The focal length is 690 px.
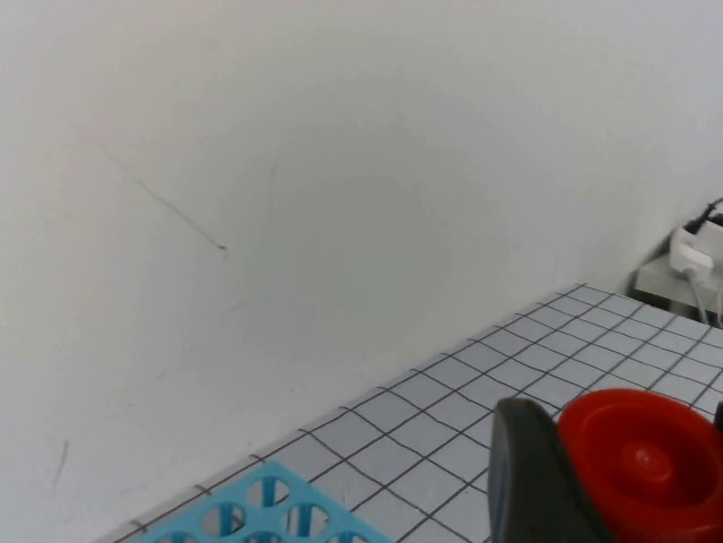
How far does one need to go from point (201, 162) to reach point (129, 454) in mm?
195

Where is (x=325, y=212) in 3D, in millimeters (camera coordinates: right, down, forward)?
(-28, -48, 498)

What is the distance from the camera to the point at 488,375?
69.7 centimetres

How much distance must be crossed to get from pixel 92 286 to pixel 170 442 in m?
0.136

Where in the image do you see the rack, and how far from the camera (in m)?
(258, 510), 0.399 m

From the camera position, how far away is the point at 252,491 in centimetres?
42.9

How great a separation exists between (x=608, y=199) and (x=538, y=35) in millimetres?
288

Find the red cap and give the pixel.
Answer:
(643, 462)

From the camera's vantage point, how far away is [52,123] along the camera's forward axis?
344 millimetres

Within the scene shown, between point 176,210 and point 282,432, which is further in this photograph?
point 282,432

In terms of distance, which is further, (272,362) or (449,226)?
(449,226)

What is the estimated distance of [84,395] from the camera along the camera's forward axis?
411mm

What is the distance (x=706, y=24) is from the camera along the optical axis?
83.8 cm

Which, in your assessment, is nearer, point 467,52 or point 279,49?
point 279,49

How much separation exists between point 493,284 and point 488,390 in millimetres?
112

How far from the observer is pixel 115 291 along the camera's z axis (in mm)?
401

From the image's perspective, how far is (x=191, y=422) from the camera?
0.478 meters

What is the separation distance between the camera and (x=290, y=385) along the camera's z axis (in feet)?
1.765

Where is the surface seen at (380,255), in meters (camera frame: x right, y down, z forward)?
(0.013, -0.019, 0.560)
